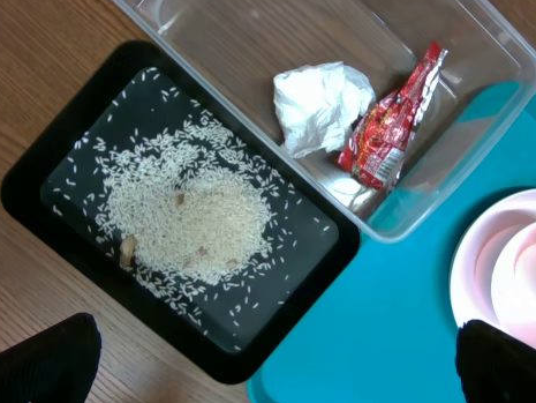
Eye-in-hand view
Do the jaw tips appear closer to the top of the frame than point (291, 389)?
yes

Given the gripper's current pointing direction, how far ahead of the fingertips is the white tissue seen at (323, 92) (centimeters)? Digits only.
24.7

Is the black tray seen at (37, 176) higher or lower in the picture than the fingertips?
higher

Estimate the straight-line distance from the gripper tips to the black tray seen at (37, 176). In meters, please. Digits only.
0.332

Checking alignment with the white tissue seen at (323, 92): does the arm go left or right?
right

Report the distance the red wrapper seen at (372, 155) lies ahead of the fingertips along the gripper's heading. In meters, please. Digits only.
0.242

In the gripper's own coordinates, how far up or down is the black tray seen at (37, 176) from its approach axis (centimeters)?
5.5 down

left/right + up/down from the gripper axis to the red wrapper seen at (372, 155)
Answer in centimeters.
8.0 right; 3.5 down

